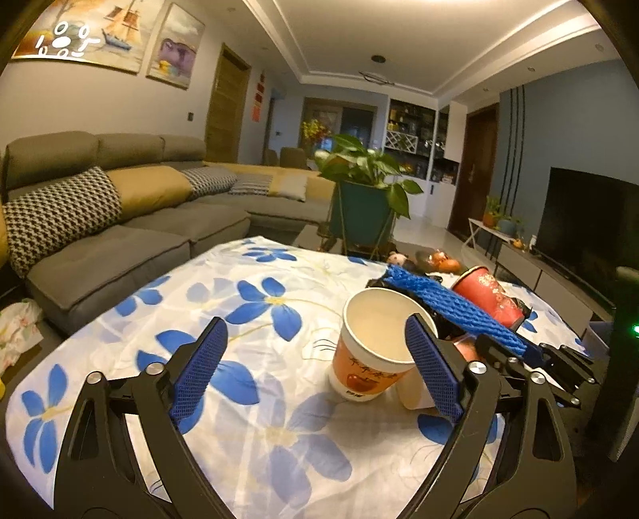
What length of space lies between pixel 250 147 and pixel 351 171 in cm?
350.6

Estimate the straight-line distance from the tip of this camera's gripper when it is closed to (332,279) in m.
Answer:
0.22

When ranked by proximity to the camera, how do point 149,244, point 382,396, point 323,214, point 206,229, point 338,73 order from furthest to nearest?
point 338,73 > point 323,214 > point 206,229 > point 149,244 > point 382,396

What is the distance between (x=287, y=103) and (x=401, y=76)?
229.8 centimetres

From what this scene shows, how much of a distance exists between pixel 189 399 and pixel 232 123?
340.9cm

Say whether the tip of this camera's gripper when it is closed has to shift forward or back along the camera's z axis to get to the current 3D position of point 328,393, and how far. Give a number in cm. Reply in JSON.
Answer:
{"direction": "forward", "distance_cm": 4.3}

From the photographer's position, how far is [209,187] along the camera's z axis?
1.66 metres

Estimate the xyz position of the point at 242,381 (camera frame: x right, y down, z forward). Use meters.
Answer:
(-0.057, 0.095, 0.160)

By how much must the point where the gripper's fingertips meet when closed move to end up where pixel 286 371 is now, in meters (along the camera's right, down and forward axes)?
(-0.026, 0.060, 0.051)

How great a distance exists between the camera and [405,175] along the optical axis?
14.497 feet

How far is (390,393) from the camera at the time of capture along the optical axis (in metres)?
0.18

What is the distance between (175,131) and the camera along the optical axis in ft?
5.60

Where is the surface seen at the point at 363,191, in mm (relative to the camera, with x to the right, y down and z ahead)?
(105, -145, 541)

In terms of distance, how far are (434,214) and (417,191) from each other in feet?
13.42

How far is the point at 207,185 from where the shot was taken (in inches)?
64.51

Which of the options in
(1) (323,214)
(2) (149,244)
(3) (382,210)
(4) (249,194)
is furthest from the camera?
(4) (249,194)

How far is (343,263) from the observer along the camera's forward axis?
430mm

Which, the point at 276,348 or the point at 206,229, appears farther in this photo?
the point at 206,229

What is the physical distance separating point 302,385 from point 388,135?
16.226ft

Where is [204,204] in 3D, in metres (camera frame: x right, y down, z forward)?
(-0.720, -0.321, 1.408)

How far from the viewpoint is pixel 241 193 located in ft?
6.10

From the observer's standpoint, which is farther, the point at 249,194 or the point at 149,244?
the point at 249,194

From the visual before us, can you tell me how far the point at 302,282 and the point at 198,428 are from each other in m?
0.22

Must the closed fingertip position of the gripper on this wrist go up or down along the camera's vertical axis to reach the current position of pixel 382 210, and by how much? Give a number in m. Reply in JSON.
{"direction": "up", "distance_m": 0.138}

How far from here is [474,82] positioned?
7.377 ft

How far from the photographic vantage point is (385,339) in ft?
0.58

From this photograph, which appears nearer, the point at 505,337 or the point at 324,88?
the point at 505,337
